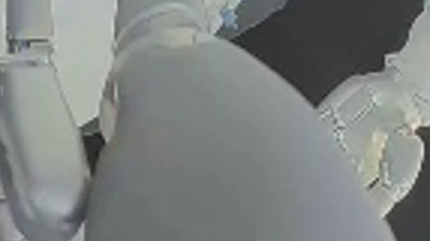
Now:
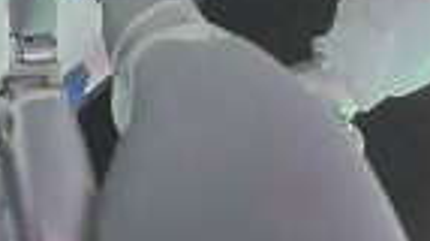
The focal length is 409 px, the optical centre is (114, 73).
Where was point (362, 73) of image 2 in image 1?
[428, 88]
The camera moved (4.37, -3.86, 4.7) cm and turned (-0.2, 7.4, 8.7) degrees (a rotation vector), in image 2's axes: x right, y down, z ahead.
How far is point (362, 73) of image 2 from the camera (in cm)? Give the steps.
In image 1: (428, 88)
Lens distortion: too large to triangulate
Estimated depth ~ 30.1 cm
